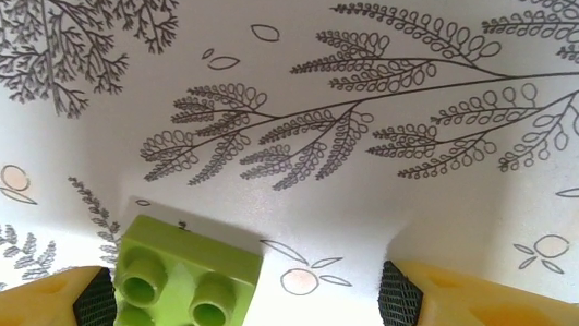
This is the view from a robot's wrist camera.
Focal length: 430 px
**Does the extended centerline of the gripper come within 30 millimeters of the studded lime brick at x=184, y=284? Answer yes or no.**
yes

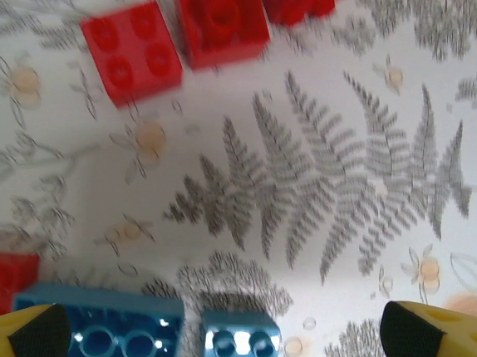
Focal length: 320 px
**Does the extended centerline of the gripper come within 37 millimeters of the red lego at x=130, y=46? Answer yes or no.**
no

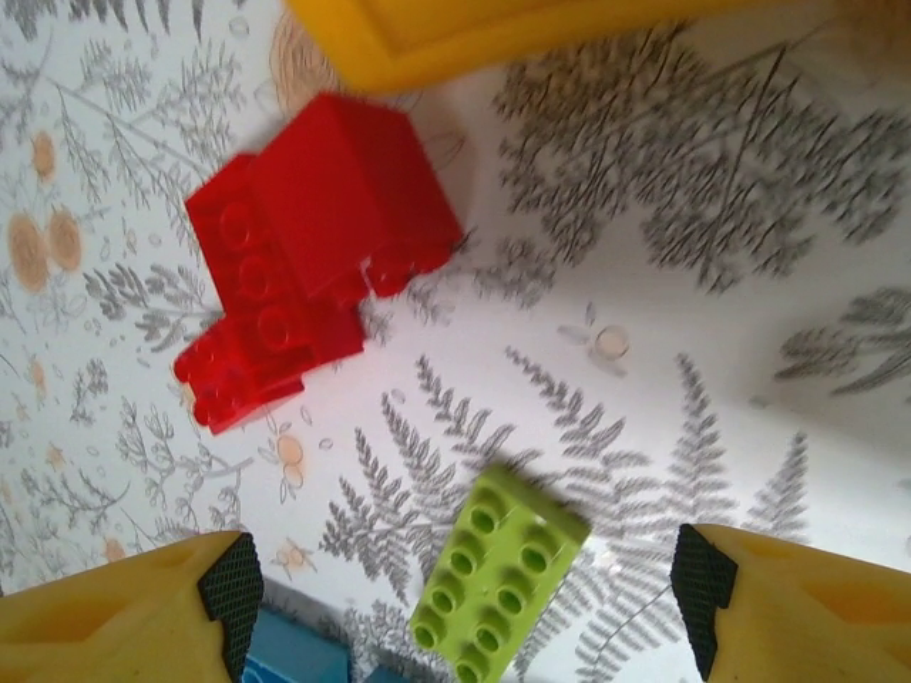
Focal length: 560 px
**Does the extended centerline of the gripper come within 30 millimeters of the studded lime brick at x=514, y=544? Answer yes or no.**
no

